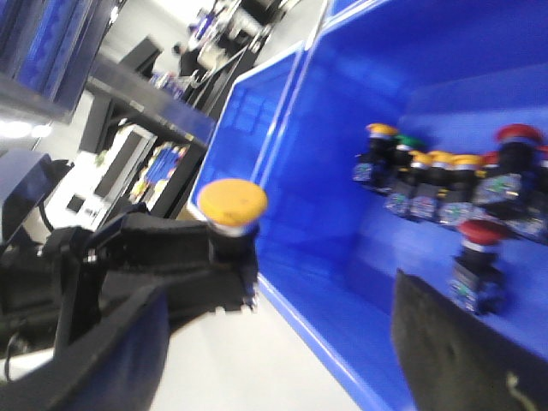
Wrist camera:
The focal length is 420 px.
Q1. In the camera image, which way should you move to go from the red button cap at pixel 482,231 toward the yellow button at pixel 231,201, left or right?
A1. Left

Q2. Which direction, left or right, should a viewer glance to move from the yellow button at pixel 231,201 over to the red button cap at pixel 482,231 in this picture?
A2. Right

